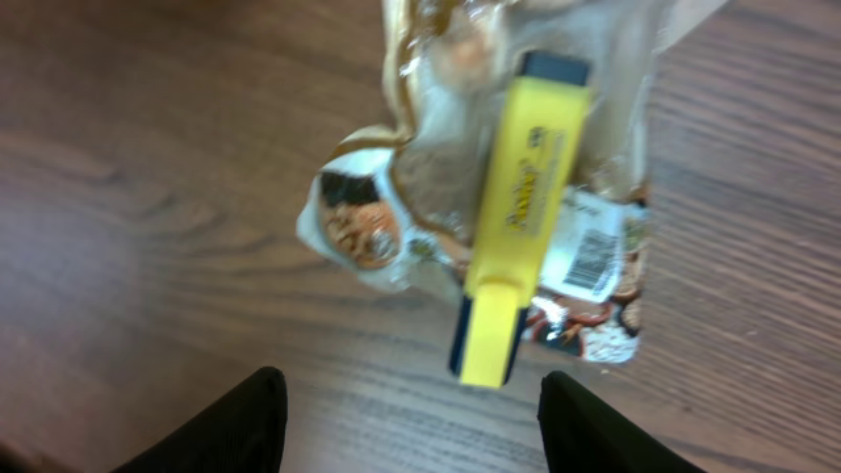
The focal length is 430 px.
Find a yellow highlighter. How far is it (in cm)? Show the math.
Pixel: (547, 100)
Edges: (473, 384), (559, 56)
Span in pixels = sqrt((559 - 473)^2 + (384 - 56)^2) = 339 px
True span ≈ 11.5 cm
Distance = focal length * true span / span in pixels = 430 * 11.5 / 339 = 14.6 cm
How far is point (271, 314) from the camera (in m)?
0.216
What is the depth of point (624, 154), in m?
0.150
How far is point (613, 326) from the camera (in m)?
0.167
